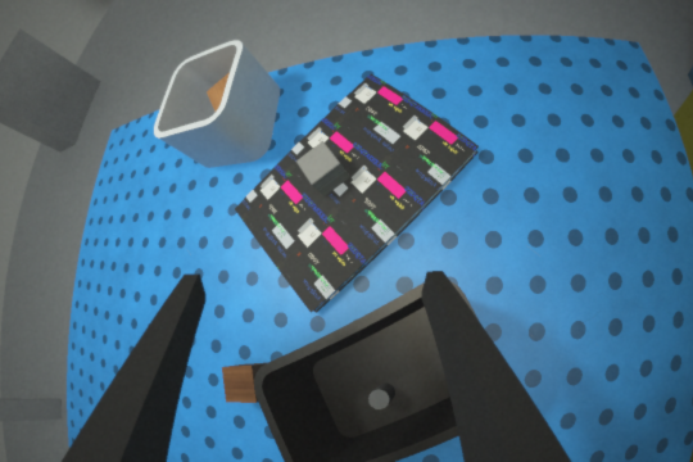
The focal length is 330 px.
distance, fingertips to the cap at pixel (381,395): 12.9 centimetres
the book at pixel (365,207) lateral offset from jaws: 4.4 centimetres to the right
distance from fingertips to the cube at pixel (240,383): 16.8 centimetres
